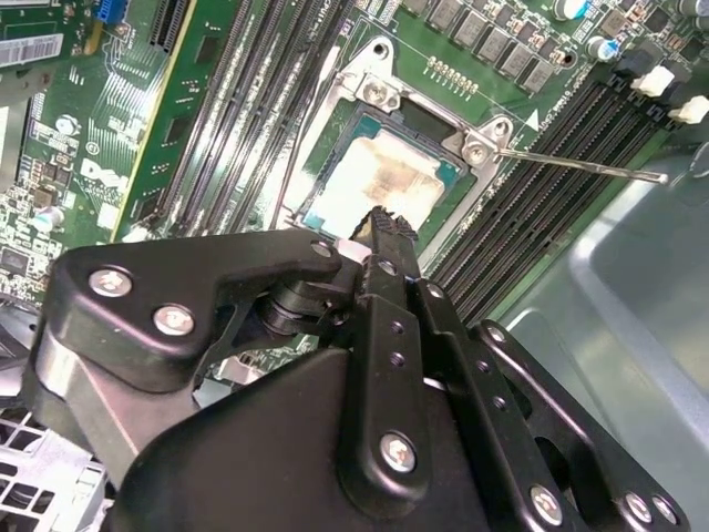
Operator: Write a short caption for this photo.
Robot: Black robotic gripper reaching over a computer motherboard
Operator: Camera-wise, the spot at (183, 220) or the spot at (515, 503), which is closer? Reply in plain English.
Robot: For the spot at (183, 220) versus the spot at (515, 503), closer to the camera is the spot at (515, 503).
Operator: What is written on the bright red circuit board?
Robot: The circuit board is green, not red.
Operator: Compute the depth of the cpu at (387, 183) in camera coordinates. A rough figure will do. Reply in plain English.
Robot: The camera sees the cpu at (387, 183) at a depth of 7 inches.
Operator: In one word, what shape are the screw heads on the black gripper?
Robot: Round
